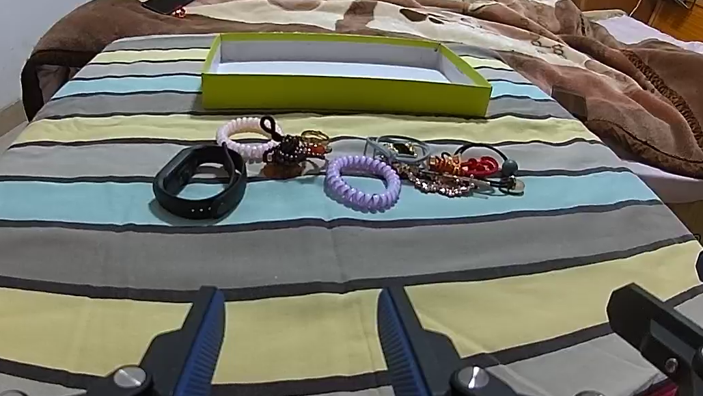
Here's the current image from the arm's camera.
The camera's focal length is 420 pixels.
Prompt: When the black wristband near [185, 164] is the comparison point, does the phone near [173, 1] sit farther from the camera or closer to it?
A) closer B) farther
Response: B) farther

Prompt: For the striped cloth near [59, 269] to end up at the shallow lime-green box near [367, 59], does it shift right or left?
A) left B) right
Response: B) right

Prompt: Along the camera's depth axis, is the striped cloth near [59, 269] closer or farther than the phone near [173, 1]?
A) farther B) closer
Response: B) closer

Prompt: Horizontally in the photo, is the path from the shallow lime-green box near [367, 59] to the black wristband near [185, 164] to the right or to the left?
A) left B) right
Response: A) left

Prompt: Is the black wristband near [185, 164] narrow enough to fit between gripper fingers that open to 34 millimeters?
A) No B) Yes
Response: A) No

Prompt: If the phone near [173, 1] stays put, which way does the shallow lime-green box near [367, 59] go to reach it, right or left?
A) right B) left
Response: B) left

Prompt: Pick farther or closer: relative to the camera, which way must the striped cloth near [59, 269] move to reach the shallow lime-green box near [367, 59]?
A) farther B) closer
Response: A) farther

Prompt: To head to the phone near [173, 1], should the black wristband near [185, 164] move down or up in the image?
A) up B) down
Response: A) up

